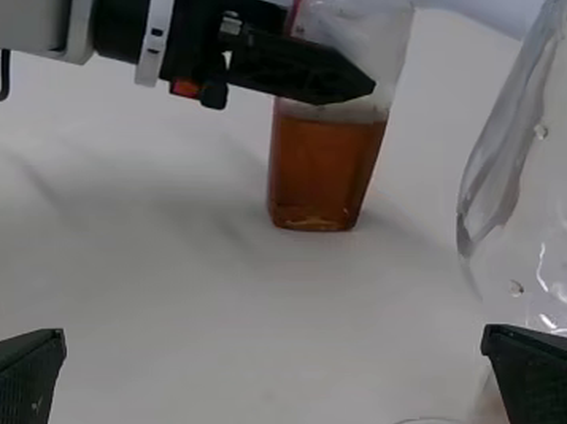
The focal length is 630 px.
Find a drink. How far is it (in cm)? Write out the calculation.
Pixel: (321, 158)
Endpoints: (315, 231), (330, 121)
Size in pixels = sqrt((330 - 315)^2 + (231 - 121)^2) = 111 px
Actual size ≈ 6.5 cm
Depth = focal length * actual size / size in pixels = 630 * 6.5 / 111 = 36.9 cm
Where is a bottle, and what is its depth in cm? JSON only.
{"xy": [353, 10], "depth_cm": 30.2}
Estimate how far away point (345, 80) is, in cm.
31.3
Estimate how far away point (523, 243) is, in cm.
15.3
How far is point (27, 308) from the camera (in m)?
0.300
